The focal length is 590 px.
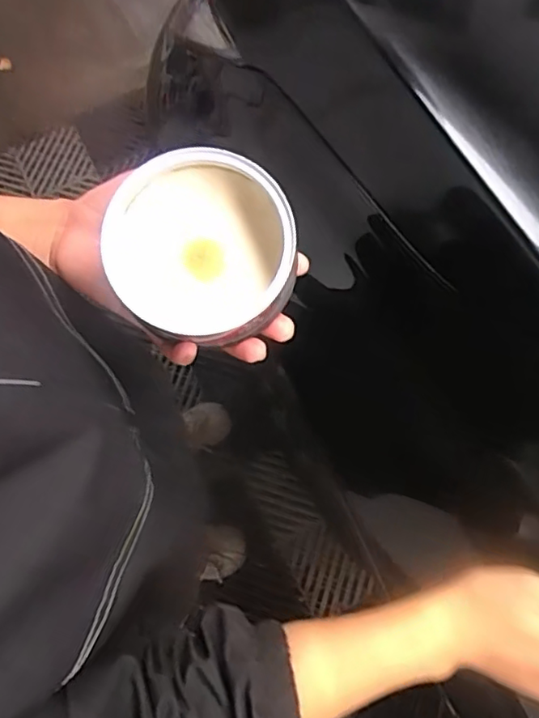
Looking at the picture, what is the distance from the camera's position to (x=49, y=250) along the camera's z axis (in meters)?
0.396

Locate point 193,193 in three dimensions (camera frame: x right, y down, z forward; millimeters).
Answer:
(-50, -109, 384)

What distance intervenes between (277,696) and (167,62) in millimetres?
1135

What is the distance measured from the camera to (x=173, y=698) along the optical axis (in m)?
0.364

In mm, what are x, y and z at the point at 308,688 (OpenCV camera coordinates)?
(26, 214, 387)

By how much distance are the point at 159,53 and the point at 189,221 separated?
3.215 feet

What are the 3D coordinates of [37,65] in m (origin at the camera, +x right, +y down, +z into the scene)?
(-0.835, -1.059, 2.103)

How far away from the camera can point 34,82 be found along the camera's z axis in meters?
2.080

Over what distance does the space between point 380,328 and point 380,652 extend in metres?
0.322

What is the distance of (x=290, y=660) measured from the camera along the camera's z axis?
392mm

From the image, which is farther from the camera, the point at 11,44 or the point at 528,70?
the point at 11,44

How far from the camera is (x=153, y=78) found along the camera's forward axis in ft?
3.913

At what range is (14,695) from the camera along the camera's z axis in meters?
0.256

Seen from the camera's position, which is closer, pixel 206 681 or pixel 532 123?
pixel 206 681

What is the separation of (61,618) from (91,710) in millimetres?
74

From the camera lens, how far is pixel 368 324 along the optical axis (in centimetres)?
62.7

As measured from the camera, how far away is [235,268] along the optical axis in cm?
38.2

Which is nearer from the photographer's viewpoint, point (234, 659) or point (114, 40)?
point (234, 659)

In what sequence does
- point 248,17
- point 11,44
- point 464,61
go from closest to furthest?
1. point 464,61
2. point 248,17
3. point 11,44

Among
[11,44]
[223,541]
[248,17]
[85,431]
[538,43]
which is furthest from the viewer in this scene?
[11,44]

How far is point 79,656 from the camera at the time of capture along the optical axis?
0.300 metres

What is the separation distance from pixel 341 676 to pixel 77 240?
0.337 metres

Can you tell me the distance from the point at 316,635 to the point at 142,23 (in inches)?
96.65
